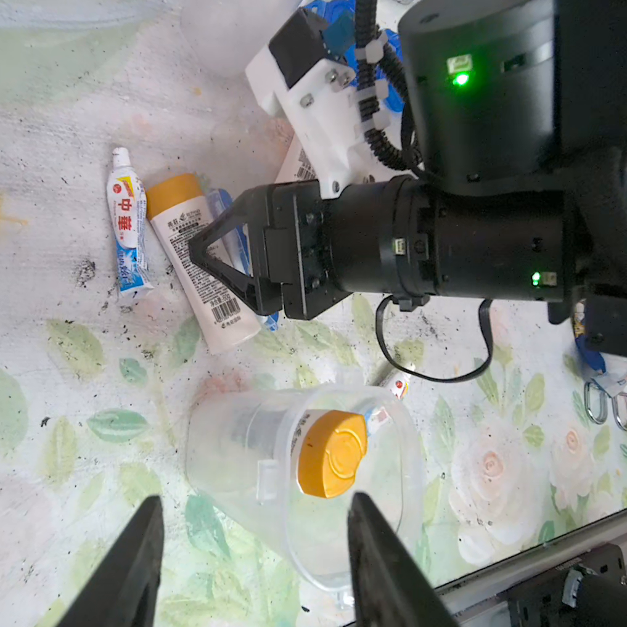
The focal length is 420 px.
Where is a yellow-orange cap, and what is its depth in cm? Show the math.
Pixel: (333, 453)
Endpoints: (302, 447), (361, 460)
Span in pixels = sqrt((361 - 302)^2 + (460 - 447)^2) = 60 px
Actual span: about 2.8 cm
Distance = focal length * actual span / span in pixels = 420 * 2.8 / 60 = 19.6 cm
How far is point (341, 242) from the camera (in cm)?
21.6
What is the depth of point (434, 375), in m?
0.403
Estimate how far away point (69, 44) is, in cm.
29.8
